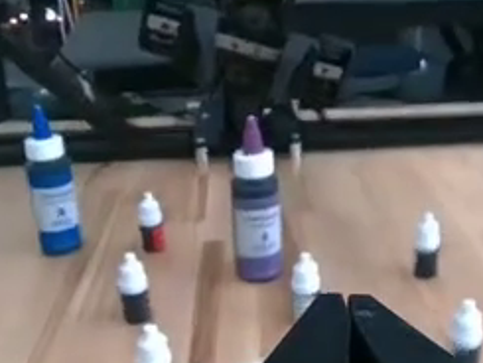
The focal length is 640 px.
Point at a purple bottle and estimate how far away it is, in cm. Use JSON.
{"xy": [255, 186], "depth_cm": 44.7}
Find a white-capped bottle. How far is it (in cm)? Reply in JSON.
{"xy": [304, 269], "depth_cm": 40.9}
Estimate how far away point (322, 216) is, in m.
0.57
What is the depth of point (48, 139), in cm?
48.9
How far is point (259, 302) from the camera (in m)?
0.45
